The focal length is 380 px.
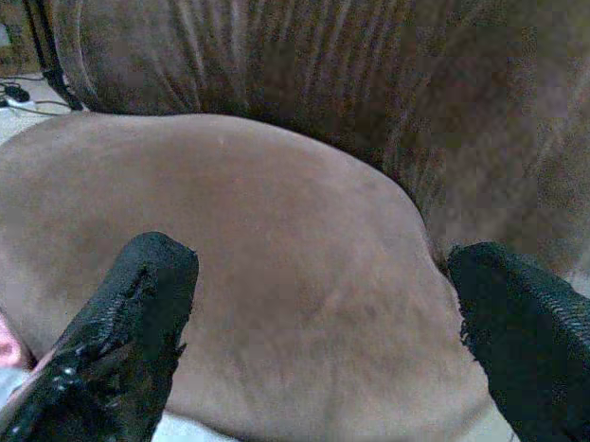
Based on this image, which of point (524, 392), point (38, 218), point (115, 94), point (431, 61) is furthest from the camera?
point (115, 94)

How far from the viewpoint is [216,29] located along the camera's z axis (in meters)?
0.681

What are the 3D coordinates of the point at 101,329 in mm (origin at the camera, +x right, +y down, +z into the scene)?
(-31, 18, 62)

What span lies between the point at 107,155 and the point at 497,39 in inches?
19.88

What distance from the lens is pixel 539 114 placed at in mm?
357

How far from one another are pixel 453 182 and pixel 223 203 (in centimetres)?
27.2

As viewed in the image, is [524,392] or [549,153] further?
[549,153]

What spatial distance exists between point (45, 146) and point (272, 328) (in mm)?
421

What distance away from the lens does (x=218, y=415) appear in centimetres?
29.2

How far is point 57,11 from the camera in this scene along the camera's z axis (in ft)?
2.024

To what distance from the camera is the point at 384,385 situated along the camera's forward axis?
326 millimetres

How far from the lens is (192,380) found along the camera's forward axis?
0.993 ft

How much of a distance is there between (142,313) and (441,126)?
1.642 feet

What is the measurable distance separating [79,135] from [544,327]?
0.620m

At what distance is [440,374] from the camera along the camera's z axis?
0.348 m

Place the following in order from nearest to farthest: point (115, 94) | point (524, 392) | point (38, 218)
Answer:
point (524, 392) → point (38, 218) → point (115, 94)

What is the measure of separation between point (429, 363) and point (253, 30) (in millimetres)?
606

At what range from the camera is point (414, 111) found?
55.5 centimetres

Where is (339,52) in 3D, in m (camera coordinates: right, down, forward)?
(0.072, -0.274, 0.622)

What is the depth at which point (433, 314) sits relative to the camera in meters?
0.390

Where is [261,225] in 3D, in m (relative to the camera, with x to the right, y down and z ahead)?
(-0.037, 0.006, 0.429)

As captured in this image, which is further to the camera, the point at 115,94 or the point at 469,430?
the point at 115,94

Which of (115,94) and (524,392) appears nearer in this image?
(524,392)
